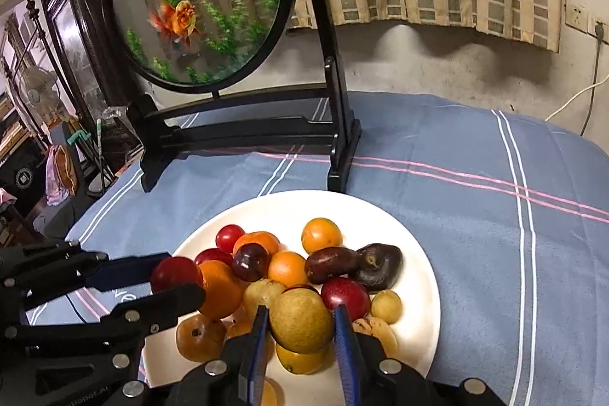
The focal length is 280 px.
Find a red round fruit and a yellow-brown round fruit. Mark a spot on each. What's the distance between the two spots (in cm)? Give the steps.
Red round fruit: pixel (175, 271), depth ≈ 14.5 cm
Yellow-brown round fruit: pixel (301, 323), depth ≈ 10.1 cm
Difference across the image ≈ 7.2 cm
Depth difference = 14.5 - 10.1 = 4.4 cm
Distance = sqrt(difference across the image^2 + depth difference^2) = sqrt(7.2^2 + 4.4^2) = 8.4 cm
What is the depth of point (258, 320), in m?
0.11
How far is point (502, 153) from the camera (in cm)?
28.2
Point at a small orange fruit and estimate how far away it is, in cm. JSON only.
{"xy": [224, 291], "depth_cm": 20.2}
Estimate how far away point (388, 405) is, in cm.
6.5
